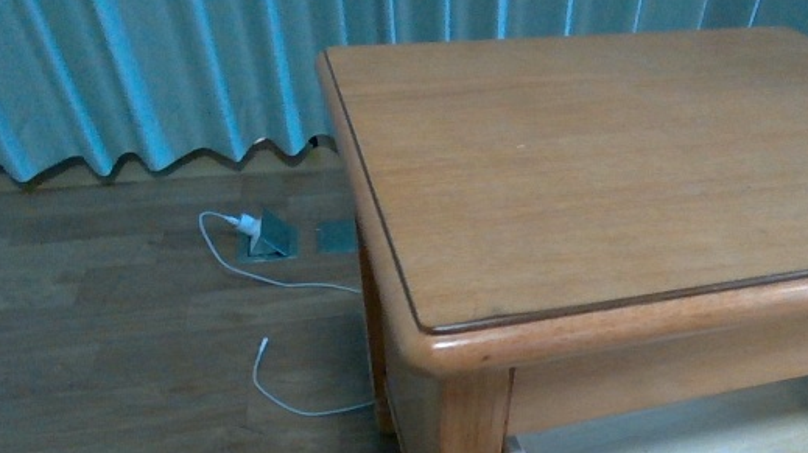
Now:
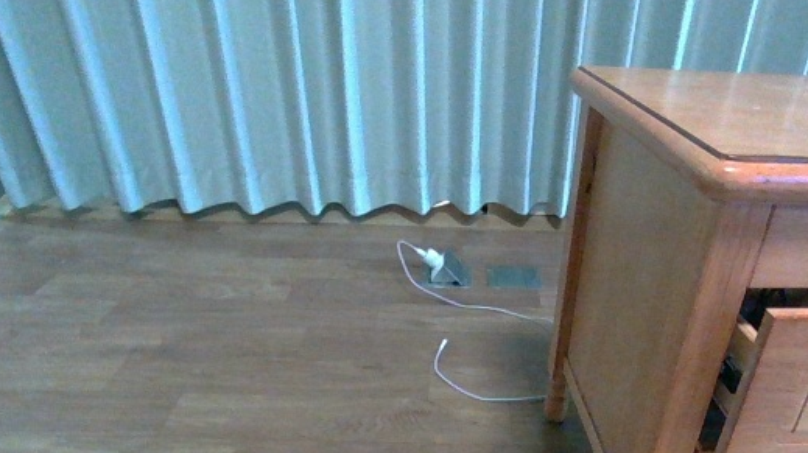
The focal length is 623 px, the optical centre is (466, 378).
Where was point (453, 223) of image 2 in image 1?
[278, 165]
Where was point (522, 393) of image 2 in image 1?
[354, 399]
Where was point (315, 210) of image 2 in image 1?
[103, 170]
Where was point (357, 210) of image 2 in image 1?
[156, 164]
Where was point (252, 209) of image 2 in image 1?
[21, 174]
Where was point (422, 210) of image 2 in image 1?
[236, 156]
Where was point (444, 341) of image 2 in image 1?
[265, 340]
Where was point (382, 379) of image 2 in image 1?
[192, 403]
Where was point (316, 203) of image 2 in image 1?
[102, 160]
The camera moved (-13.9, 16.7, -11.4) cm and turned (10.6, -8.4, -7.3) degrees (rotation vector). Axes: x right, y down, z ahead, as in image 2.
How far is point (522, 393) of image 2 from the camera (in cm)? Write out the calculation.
In image 1: (354, 399)
Lens distortion: small
Corrected for the turn = (354, 399) rotated by (-10.6, 8.4, 7.3) degrees = (436, 506)
Shift in y = 506 - 393 = 113 px
Pixels from centre = 506 - 378 = 128 px
Depth = (focal length × move down - pixels from centre × move ahead) / shift = (623 × 16.7 - 128 × (-11.4)) / 113 = (10404.1 - (-1459.2)) / 113 = 11863.3 / 113 = 105.0 cm
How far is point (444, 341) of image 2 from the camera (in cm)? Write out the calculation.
In image 1: (265, 340)
Lens distortion: small
Corrected for the turn = (265, 340) rotated by (-10.6, 8.4, 7.3) degrees = (361, 436)
Shift in y = 436 - 341 = 95 px
Pixels from centre = 436 - 378 = 58 px
Depth = (focal length × move down - pixels from centre × move ahead) / shift = (623 × 16.7 - 58 × (-11.4)) / 95 = (10404.1 - (-661.2)) / 95 = 11065.3 / 95 = 116.5 cm
